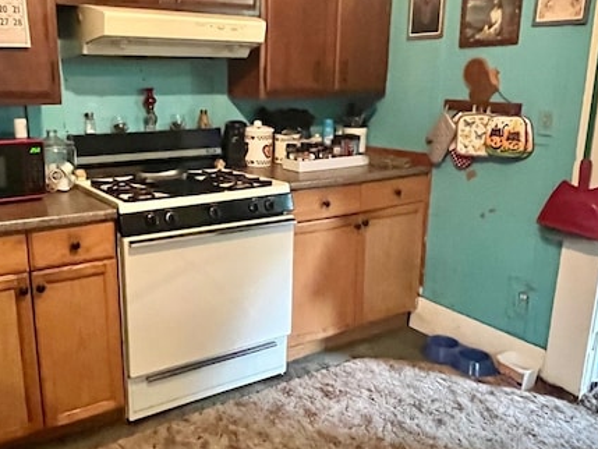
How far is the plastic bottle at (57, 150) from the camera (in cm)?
248.0
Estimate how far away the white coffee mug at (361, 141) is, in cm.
323.8
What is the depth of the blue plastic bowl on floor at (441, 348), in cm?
294.3
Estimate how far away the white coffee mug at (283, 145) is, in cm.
303.9
